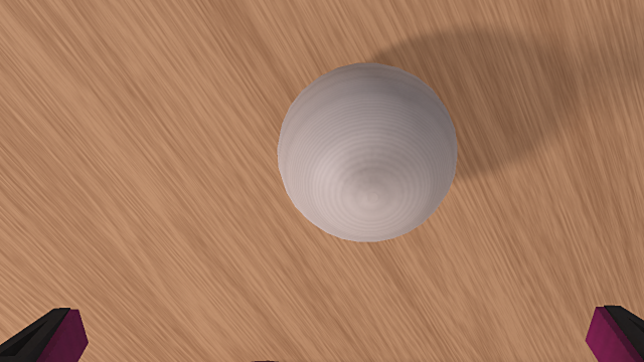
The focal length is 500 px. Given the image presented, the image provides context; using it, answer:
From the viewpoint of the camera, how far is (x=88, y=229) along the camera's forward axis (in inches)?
7.89

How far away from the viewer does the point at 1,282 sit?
0.702ft

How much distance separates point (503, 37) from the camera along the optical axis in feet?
0.532

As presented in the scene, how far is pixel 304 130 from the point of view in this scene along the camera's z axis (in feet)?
0.437

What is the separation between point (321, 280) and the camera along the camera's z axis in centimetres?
21.1

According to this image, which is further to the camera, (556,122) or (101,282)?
(101,282)

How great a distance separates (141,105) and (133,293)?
8.7cm

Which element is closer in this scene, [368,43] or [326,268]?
[368,43]

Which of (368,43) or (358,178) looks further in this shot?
(368,43)

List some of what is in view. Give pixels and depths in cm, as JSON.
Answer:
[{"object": "ball", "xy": [367, 152], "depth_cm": 12.6}]

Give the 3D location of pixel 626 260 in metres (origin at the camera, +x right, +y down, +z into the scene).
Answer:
(0.124, 0.033, 0.204)

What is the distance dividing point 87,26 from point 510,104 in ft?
0.473

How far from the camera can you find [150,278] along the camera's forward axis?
0.212 m

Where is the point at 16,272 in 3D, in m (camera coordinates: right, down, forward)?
(-0.129, 0.039, 0.211)

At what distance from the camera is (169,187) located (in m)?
0.191

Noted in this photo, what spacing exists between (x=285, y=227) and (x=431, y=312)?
0.250ft

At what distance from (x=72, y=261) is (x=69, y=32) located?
96 millimetres

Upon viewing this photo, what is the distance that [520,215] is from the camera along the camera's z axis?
0.194 m
